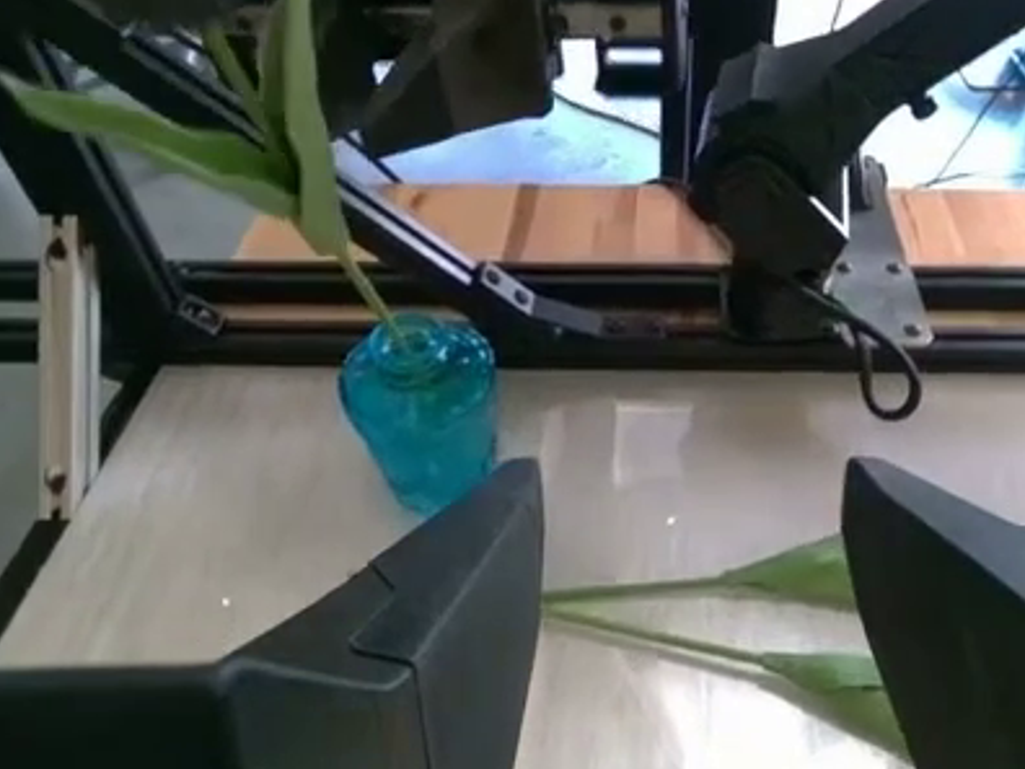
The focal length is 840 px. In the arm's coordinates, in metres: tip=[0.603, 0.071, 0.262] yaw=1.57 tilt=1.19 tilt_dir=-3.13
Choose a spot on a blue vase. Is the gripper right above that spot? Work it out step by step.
Blue vase: pixel (415, 405)
Where the gripper would land: below the picture
Error right in the picture ≈ -0.110 m
Error up in the picture ≈ 0.186 m
Picture right, in the arm's axes = (cos(yaw), sin(yaw)) = (cos(1.57), sin(1.57)) = (0.001, 1.000)
Picture up, in the arm's axes = (-sin(yaw), cos(yaw)) = (-1.000, 0.001)
Move = error right × picture right + error up × picture up = -0.110 × (0.001, 1.000) + 0.186 × (-1.000, 0.001) = (-0.186, -0.110) m
Goal = tip + move = (0.603, 0.071) + (-0.186, -0.110) = (0.417, -0.039) m
Distance to move = √((-0.186)² + (-0.110)²) = 0.216 m
Lined up (within 0.02 m)? 0.216 ≥ 0.02, so no
